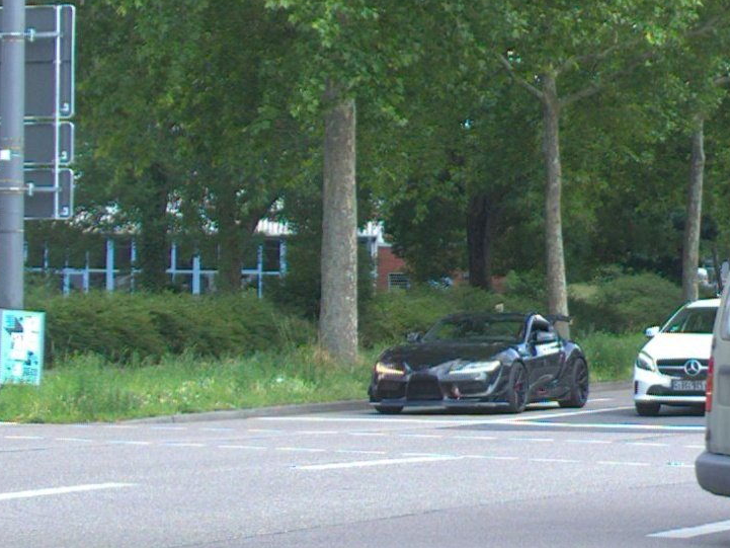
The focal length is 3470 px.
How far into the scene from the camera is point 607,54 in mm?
64673

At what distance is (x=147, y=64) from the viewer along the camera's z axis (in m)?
53.2

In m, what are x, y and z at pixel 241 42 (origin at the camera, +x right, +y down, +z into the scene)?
(-2.12, -3.97, 60.04)

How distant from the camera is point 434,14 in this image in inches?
2043

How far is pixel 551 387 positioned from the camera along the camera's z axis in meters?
43.3

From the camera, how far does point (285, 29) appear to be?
56416 mm

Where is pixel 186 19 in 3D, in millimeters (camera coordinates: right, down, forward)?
(-2481, -3526, 48744)

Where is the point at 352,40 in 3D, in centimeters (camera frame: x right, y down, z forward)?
(-17, -334, 4991)

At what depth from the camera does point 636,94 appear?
6750cm

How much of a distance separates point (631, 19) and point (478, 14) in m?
8.72

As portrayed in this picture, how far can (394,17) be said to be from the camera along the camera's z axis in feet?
166

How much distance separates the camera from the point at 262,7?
5605 cm

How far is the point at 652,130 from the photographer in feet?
223
